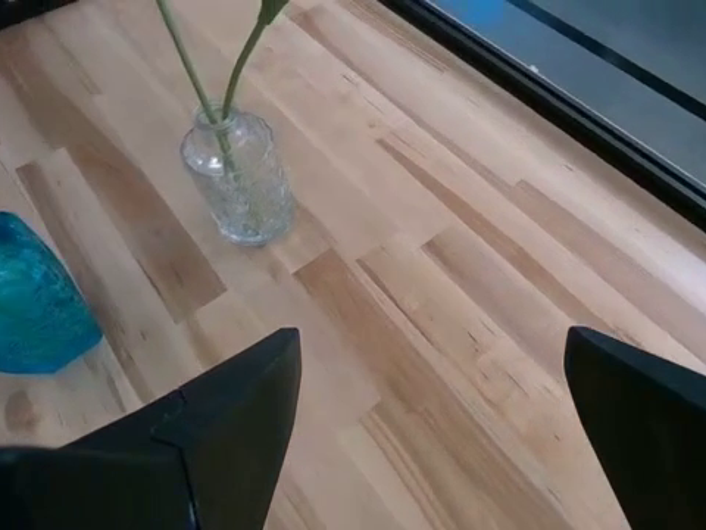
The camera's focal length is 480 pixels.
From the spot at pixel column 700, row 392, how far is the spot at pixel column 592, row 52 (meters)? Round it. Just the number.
2.20
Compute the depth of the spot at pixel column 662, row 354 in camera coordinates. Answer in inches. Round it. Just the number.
12
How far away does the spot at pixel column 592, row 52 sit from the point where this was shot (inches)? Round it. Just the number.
73
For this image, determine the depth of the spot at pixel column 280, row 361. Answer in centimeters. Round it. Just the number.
9
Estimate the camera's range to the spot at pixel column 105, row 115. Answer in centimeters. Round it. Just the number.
48
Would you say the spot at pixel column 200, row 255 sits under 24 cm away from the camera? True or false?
False
